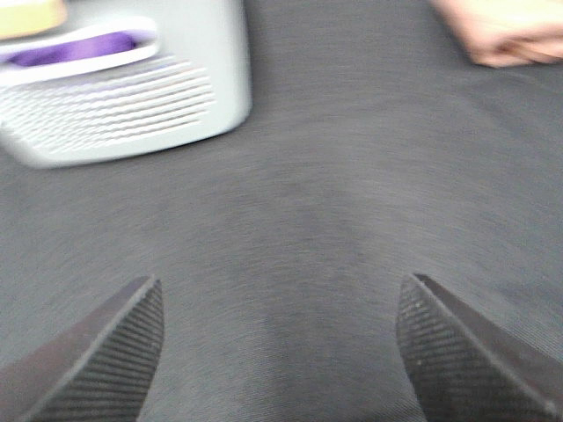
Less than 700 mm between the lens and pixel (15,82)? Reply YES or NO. YES
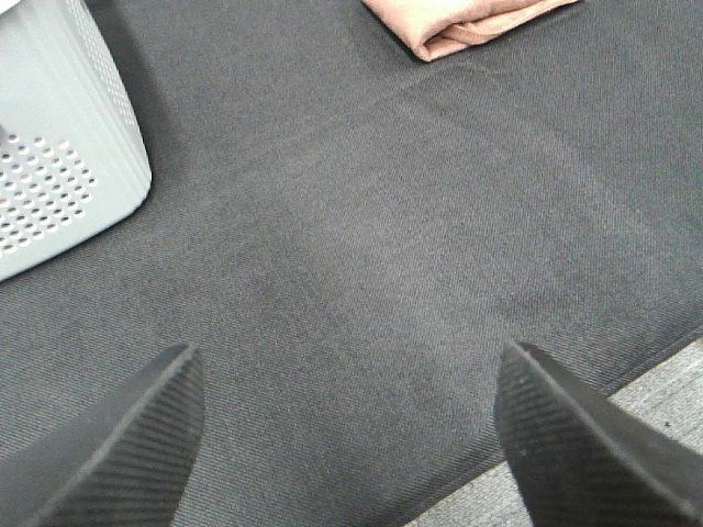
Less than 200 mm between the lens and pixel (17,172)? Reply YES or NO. NO
